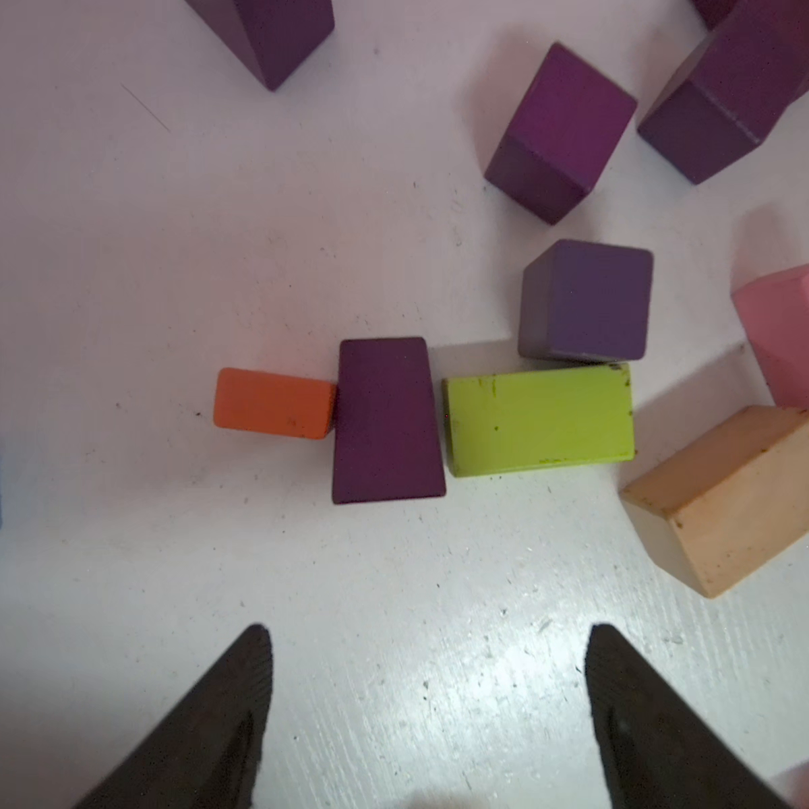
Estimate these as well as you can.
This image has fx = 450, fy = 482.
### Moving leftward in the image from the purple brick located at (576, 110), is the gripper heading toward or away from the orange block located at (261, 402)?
toward

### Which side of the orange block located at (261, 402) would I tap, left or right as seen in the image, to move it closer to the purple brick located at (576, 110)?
left

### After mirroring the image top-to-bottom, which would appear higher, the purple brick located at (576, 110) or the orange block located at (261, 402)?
the orange block

